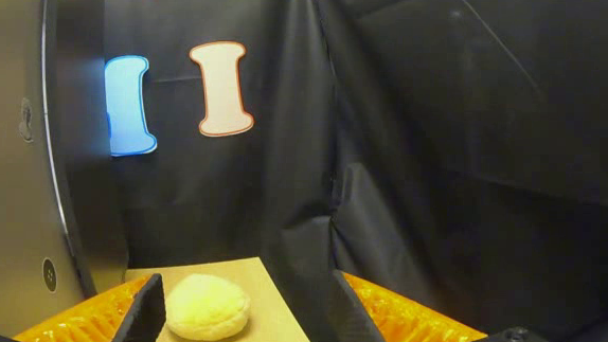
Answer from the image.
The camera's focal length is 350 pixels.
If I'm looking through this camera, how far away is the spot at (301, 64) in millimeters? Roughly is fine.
~979 mm
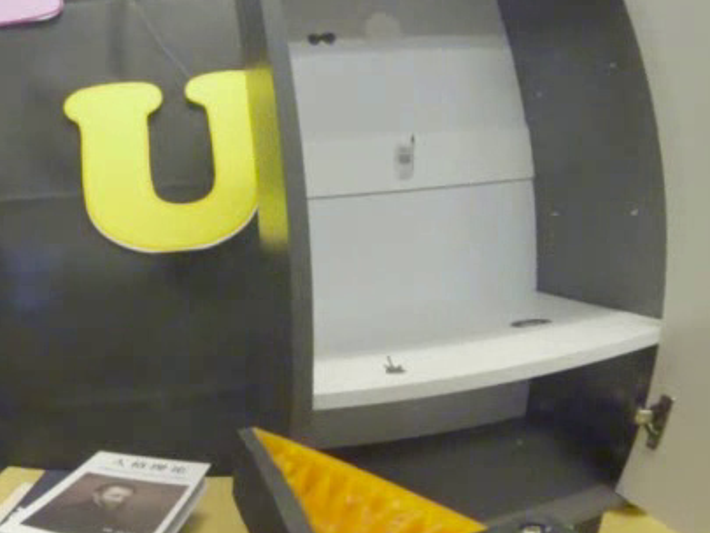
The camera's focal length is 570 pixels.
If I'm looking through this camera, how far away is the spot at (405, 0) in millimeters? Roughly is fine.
~682 mm
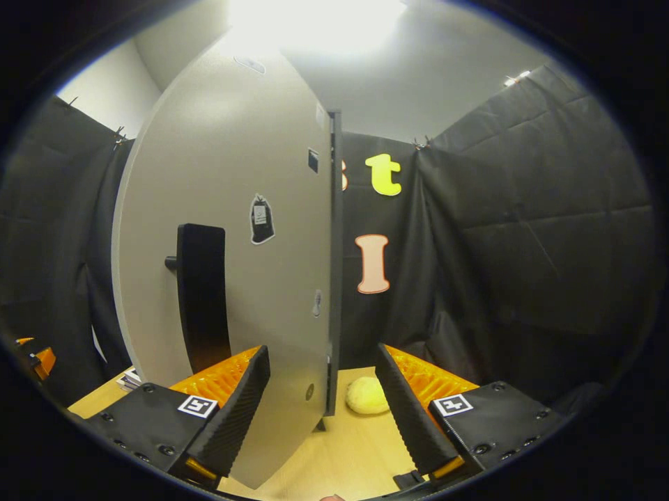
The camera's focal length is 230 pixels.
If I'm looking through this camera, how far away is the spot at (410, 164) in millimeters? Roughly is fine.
~1147 mm
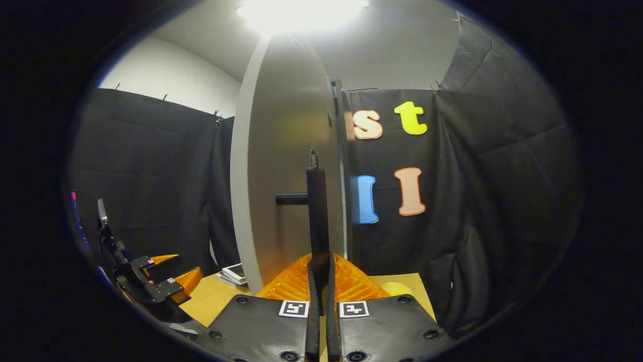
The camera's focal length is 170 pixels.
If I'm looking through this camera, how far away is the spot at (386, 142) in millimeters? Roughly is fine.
~930 mm
